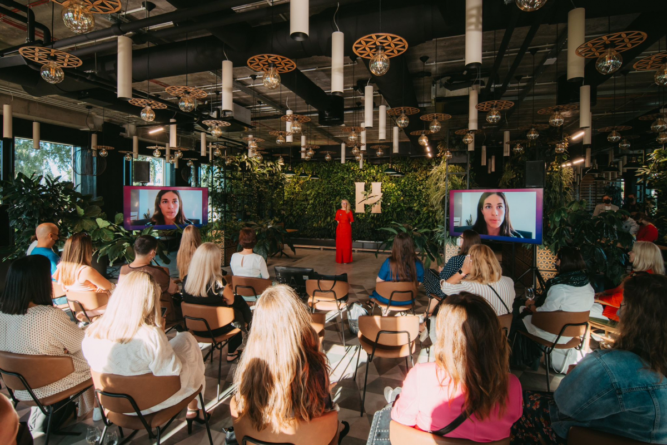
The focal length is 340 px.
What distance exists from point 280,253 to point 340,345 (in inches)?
251

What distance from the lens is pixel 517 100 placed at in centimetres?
608

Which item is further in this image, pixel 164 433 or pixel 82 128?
pixel 82 128

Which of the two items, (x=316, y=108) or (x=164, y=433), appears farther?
(x=316, y=108)

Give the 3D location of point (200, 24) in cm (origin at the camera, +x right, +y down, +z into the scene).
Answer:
(-127, -189, 320)

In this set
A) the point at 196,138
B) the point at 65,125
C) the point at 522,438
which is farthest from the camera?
the point at 196,138

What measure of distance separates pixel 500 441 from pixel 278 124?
9590 millimetres

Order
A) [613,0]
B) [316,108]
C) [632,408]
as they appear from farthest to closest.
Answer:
1. [316,108]
2. [613,0]
3. [632,408]

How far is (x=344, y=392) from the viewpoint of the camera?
2873 millimetres

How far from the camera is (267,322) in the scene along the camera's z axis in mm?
1452

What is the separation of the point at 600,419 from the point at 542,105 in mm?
7960

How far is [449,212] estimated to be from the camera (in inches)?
239

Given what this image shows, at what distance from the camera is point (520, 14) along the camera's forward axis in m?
3.01

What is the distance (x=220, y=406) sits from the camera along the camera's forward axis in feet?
8.75

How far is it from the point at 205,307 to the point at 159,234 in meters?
5.70

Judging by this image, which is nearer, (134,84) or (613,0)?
(613,0)

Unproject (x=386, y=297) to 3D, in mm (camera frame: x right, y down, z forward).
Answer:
(571, 804, 3609)

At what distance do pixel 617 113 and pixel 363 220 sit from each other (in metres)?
7.46

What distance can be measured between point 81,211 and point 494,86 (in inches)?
274

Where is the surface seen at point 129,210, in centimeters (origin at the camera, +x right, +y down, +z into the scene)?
(-397, -23, 653)

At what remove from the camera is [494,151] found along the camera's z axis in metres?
11.7

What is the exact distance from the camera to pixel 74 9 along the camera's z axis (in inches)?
77.8

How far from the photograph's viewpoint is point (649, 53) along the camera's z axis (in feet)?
16.5
